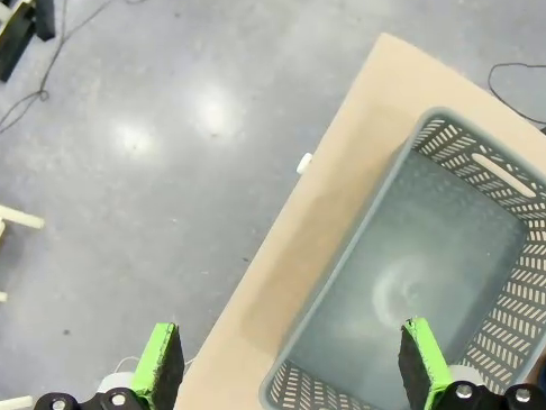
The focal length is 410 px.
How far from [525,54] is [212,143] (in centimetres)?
121.8

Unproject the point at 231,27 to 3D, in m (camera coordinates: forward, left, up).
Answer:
(1.328, 0.144, 0.619)

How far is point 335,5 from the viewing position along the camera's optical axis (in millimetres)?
1311

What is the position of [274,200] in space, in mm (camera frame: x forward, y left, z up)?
(1302, -5, 14)

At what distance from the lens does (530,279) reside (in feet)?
1.246

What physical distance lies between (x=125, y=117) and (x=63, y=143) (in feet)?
0.873

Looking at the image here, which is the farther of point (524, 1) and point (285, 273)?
point (524, 1)

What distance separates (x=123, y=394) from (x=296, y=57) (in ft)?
4.402

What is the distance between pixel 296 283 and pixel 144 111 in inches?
42.80

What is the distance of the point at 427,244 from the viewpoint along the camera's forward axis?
43.6 centimetres

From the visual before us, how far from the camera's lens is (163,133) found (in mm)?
1331

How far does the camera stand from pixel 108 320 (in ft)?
4.337

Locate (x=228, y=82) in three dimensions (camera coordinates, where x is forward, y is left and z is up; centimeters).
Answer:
(132.3, 14.9, 41.1)

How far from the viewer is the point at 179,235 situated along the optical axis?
131.8cm

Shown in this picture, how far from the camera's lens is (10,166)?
1362mm

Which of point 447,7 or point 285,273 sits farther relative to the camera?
point 447,7

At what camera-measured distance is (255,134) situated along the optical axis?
1.313 metres

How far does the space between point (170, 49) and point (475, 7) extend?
1151 mm

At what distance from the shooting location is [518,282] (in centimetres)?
40.1

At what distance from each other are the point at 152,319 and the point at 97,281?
0.789ft

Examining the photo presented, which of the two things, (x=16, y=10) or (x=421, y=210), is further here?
(x=16, y=10)
